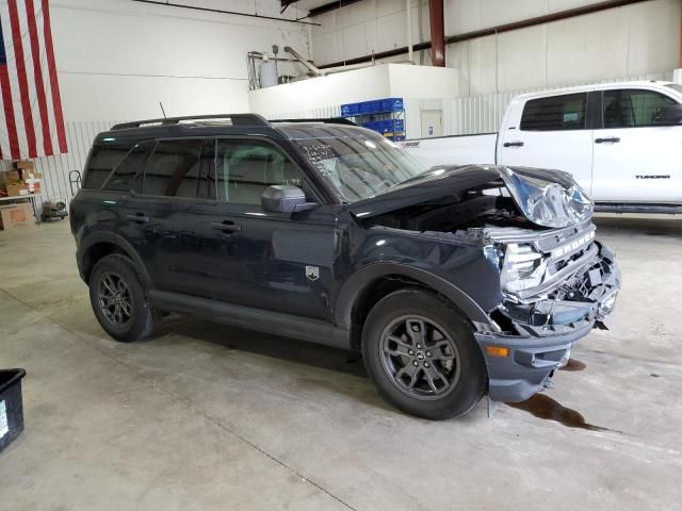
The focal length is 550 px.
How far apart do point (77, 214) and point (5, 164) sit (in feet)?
38.1

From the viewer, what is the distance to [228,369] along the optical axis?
402cm

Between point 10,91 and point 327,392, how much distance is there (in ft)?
43.0

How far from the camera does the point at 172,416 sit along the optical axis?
334 cm

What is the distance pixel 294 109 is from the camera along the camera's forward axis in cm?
1755

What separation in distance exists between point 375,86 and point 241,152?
1182 centimetres

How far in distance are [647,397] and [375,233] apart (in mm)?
1869

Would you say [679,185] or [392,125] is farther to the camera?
[392,125]

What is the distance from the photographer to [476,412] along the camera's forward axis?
124 inches

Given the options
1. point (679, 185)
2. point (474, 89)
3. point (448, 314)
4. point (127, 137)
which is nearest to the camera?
point (448, 314)

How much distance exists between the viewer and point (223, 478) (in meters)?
2.68

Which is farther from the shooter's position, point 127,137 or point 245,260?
point 127,137

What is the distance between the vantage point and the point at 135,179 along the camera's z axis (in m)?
4.44

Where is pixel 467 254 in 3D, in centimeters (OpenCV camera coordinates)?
(63, 0, 276)

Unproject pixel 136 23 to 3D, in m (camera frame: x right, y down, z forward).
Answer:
(-6.01, -6.82, 16.23)

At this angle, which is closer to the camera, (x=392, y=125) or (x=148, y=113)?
(x=392, y=125)

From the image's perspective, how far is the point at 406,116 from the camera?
47.2 feet

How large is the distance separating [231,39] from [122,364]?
16.5m

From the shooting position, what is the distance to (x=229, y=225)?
3721 mm

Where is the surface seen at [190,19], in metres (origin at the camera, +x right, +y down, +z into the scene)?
(-4.75, -7.43, 17.36)

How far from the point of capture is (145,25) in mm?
16422

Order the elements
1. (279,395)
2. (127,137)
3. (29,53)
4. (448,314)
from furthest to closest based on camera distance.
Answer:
(29,53), (127,137), (279,395), (448,314)

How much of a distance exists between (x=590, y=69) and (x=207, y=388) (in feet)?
42.1
